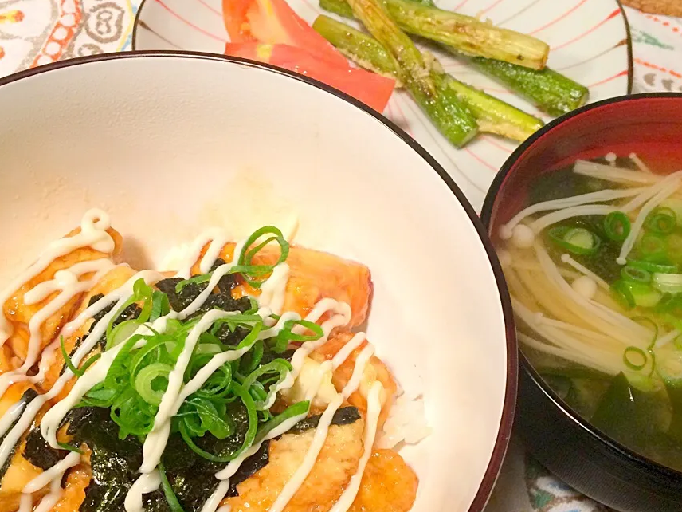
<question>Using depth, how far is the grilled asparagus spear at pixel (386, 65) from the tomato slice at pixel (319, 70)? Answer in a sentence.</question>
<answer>The grilled asparagus spear at pixel (386, 65) and the tomato slice at pixel (319, 70) sit about 0.029 m from each other.</answer>
